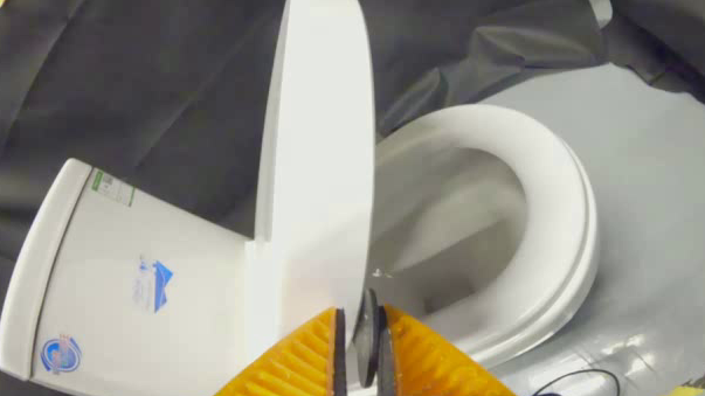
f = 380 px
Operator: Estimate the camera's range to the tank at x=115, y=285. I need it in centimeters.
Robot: 38.0 centimeters or so.
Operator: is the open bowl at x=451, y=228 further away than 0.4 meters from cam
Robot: Yes
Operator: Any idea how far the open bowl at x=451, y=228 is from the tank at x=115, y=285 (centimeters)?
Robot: ~46.9 centimeters
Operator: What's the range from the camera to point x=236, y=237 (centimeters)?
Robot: The camera is 60.5 centimeters from point x=236, y=237.
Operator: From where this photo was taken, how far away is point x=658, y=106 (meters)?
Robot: 0.627 meters or so.
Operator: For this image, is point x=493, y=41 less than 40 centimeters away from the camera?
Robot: No
